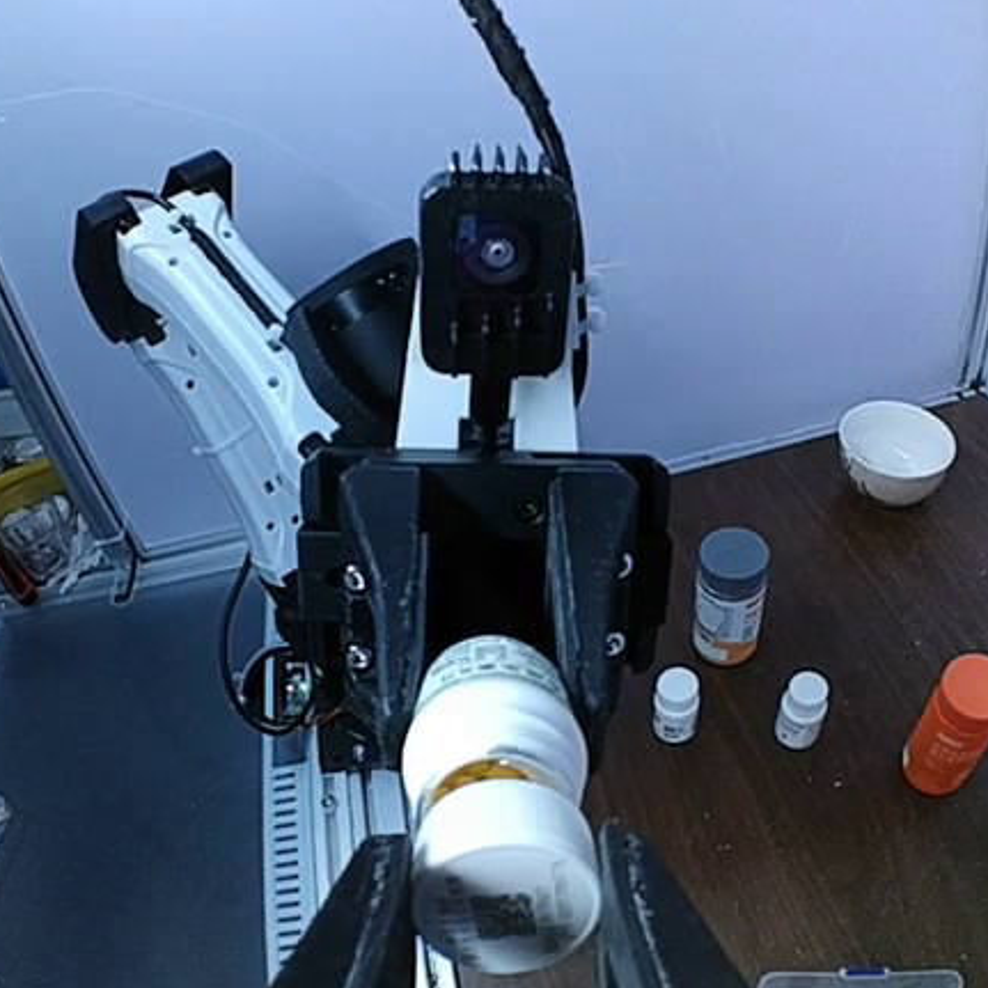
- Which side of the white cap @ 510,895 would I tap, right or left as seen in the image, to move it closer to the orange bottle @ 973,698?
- Left
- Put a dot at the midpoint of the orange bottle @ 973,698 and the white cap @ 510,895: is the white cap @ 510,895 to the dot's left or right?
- Left
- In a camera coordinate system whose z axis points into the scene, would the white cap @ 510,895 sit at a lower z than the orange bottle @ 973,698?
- Yes
